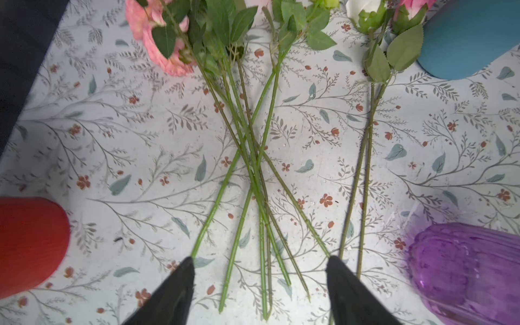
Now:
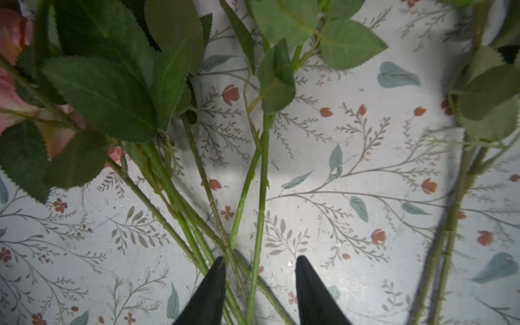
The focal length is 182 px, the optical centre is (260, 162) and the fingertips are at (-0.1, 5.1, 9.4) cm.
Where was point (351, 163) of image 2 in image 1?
[320, 93]
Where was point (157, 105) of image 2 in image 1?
[233, 31]
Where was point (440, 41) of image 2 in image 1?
[359, 45]
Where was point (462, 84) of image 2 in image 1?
[368, 57]
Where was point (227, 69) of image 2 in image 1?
[258, 41]
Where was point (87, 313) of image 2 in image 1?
[129, 176]
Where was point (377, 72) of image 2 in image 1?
[332, 54]
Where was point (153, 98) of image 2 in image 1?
[231, 29]
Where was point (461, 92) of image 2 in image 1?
[367, 59]
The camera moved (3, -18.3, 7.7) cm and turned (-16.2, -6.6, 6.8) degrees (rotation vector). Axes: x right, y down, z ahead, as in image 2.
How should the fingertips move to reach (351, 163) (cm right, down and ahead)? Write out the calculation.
In image 1: (320, 93)
Lens distortion: small
Without the rotation = (320, 93) rotated by (16.2, 6.6, -6.8) degrees = (344, 9)
Shift in y = 9 - 163 = -154 px
Pixels from centre = 9 - 162 = -153 px
Depth = (focal length * move down - pixels from centre * move ahead) / shift = (182 * (-18.3) - (-153) * 7.7) / (-154) = (-3330.6 - (-1178.1)) / (-154) = -2152.5 / (-154) = 14.0 cm
Right of the camera = (x - centre x) * depth / focal length = (351 - 260) * 14.0 / 182 = 7.0 cm
Down from the camera = (y - centre y) * depth / focal length = (163 - 162) * 14.0 / 182 = 0.1 cm
Offset = (right, down, depth) - fingertips = (7.0, 0.1, 14.0) - (-0.1, 5.1, 9.4) = (7.1, -5.0, 4.6) cm
Is that point where the fingertips would close? no
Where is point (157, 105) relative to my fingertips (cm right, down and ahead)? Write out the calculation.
In image 1: (233, 31)
Lens distortion: small, but non-square pixels can throw off triangulation
Depth by eye: about 11.1 cm
Right of the camera: about -6.3 cm
Down from the camera: about -3.3 cm
Offset = (right, down, depth) - fingertips = (-6.3, -3.3, 11.1) - (-0.1, 5.1, 9.4) = (-6.2, -8.4, 1.7) cm
Is that point where the fingertips would close? no
